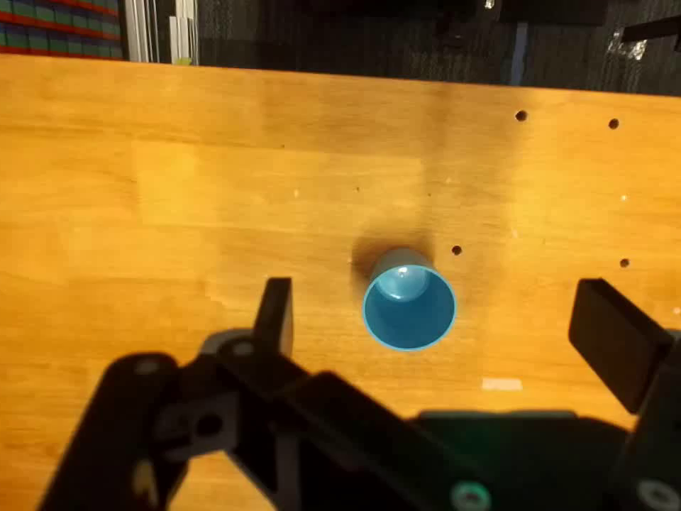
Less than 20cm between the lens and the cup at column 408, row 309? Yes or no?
No.

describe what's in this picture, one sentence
A blue cup sits on a light wooden tabletop with a few dark holes in it, seen from above with black gripper parts in the foreground.

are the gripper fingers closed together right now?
No, the fingers are spread wide apart.

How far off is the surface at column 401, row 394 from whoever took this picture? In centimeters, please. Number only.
55.0

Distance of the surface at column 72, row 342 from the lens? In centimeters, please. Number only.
55.8

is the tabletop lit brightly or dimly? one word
Brightly

